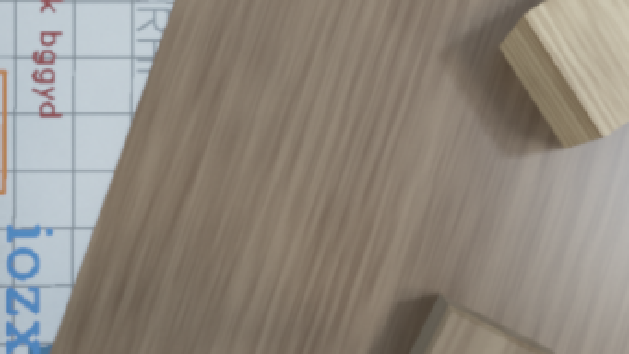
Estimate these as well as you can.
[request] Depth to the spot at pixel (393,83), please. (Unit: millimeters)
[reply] 236 mm.
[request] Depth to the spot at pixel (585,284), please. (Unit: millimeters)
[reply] 229 mm.
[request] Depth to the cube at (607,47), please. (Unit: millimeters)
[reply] 192 mm.
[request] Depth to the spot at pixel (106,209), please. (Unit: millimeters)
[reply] 242 mm.
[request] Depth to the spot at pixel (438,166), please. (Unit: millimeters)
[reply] 234 mm.
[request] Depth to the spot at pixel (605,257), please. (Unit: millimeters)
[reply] 229 mm.
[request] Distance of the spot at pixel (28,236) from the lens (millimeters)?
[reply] 245 mm.
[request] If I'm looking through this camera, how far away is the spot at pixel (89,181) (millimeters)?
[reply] 244 mm.
